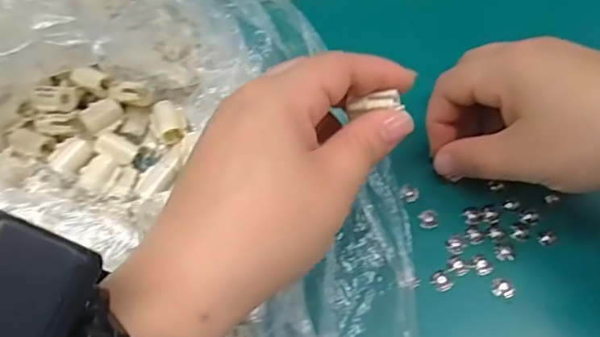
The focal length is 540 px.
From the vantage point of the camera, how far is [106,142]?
0.291m

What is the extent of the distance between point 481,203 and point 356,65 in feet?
0.405

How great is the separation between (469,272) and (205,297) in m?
0.156

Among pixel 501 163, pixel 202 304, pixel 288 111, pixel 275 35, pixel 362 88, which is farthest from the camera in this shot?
pixel 275 35

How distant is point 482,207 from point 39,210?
222mm

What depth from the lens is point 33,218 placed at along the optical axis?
0.240 meters

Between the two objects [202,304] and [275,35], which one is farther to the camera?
[275,35]

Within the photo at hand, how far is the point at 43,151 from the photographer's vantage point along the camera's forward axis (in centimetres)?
29.3

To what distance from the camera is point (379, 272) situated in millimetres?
272

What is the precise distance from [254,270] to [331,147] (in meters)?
0.058

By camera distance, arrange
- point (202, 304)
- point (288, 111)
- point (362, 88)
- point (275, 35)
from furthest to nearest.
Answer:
point (275, 35), point (362, 88), point (288, 111), point (202, 304)

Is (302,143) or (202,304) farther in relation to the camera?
(302,143)

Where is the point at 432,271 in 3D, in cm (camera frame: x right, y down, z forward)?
(6.8, 5.3, 27.6)

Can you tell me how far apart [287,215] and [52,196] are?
0.488 ft

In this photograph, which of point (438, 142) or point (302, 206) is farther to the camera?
point (438, 142)

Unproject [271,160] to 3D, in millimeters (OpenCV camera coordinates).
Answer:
(-10, -3, 180)

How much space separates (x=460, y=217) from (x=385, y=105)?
0.317 ft

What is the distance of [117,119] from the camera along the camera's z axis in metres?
0.306

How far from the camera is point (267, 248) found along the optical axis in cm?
17.7

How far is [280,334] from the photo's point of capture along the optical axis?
0.822ft

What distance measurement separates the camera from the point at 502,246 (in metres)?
0.281

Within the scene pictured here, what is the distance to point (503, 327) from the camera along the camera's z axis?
0.856 feet

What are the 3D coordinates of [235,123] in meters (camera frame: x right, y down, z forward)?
(-0.022, -0.016, 0.188)
